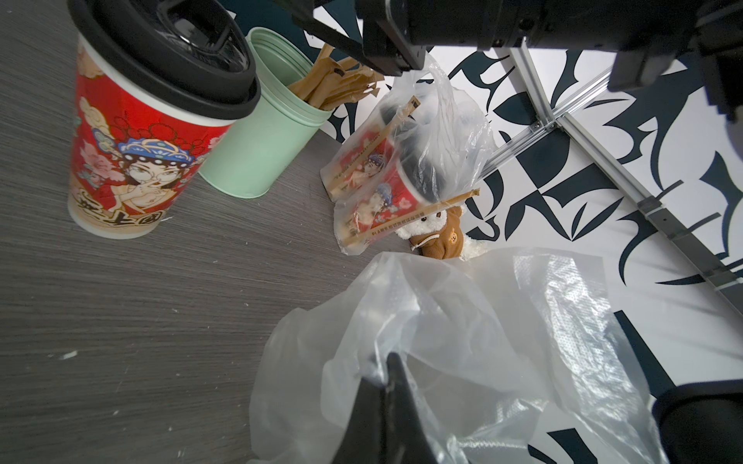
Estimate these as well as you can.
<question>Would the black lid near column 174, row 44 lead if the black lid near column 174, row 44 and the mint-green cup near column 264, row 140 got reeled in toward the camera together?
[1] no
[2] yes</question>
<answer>[2] yes</answer>
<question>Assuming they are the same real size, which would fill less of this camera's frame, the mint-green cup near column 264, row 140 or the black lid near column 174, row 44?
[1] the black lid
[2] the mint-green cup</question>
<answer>[2] the mint-green cup</answer>
